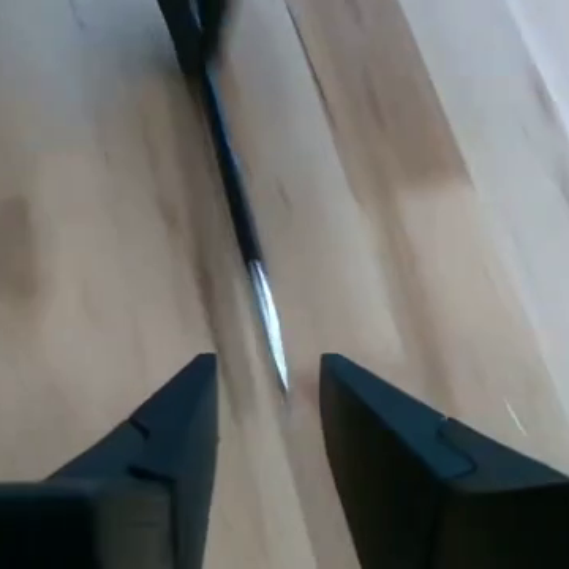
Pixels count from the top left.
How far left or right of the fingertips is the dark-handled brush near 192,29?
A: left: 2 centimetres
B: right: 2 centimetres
A
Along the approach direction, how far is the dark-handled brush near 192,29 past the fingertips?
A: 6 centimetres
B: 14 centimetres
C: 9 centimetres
C
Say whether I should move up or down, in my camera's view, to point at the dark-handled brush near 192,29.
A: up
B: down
A
